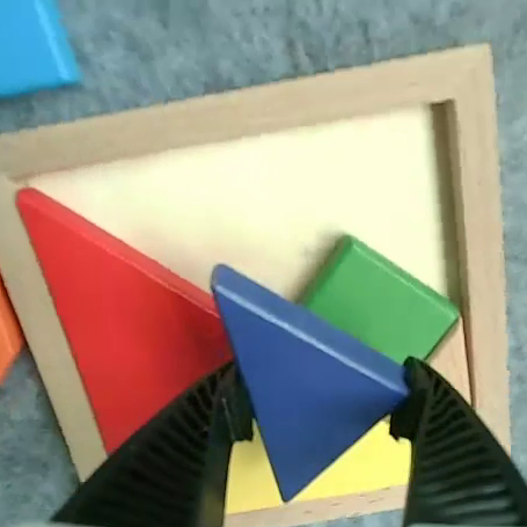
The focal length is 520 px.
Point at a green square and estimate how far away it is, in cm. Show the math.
Position in the image: (385, 308)
Edge pixels: (320, 266), (439, 344)
Apparent size = √((439 - 320)² + (344 - 266)²) = 142 px
True size ≈ 3.8 cm
Distance from the camera = focal length × true size / apparent size = 520 × 3.8 / 142 = 13.9 cm
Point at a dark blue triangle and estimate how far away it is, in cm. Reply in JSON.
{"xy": [310, 372], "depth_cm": 10.5}
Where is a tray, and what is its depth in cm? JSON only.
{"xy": [240, 111], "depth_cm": 11.6}
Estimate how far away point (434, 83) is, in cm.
11.7
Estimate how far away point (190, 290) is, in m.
0.130
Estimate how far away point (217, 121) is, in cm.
11.6
